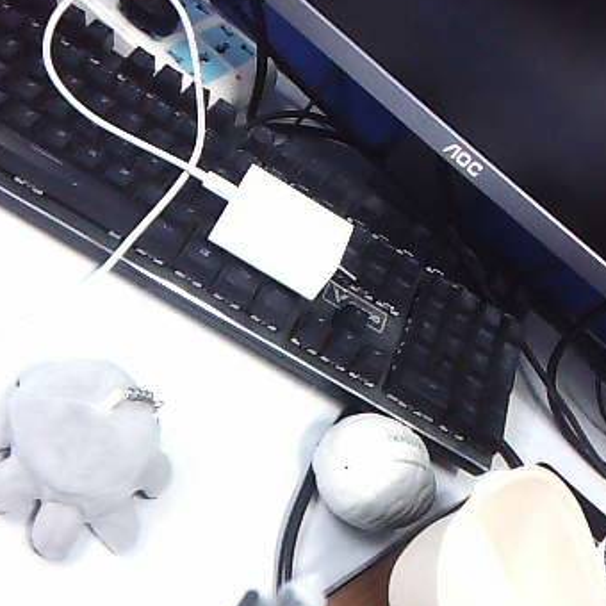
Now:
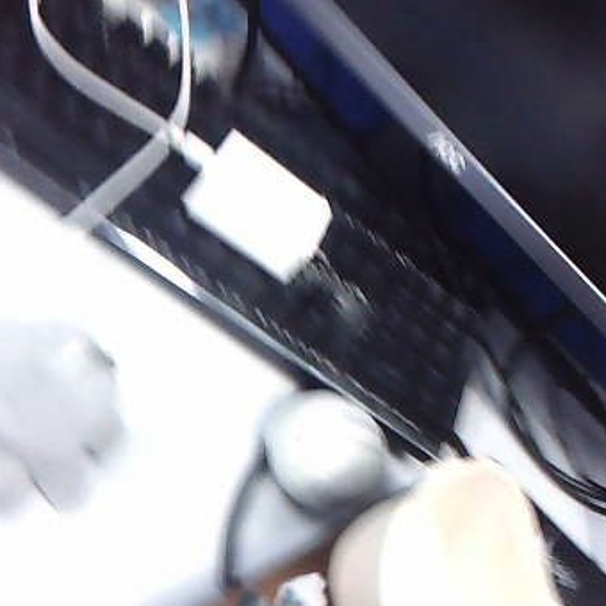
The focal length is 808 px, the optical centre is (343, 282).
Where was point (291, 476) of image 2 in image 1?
[342, 500]
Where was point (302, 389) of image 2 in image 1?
[346, 413]
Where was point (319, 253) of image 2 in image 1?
[347, 274]
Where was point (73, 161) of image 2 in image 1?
[102, 211]
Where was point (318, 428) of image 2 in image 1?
[365, 451]
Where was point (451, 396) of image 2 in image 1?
[496, 405]
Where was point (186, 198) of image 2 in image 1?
[213, 233]
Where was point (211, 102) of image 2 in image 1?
[228, 137]
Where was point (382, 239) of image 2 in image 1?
[410, 255]
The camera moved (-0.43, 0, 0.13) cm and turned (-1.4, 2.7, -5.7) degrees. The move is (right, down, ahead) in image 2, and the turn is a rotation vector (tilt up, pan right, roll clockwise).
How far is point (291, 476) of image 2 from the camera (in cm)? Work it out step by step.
Match in image 1: (342, 500)
Lens distortion: small
Corrected for the turn = (342, 500) rotated by (1.4, -2.7, 5.7) degrees = (283, 476)
Shift in x = 283 − 291 = -8 px, too small to triangulate
Depth by eye ≈ 40.8 cm
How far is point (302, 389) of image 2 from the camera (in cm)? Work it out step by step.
Match in image 1: (346, 413)
Lens distortion: small
Corrected for the turn = (346, 413) rotated by (1.4, -2.7, 5.7) degrees = (296, 391)
Shift in x = 296 − 302 = -6 px, too small to triangulate
Depth by eye ≈ 47.6 cm
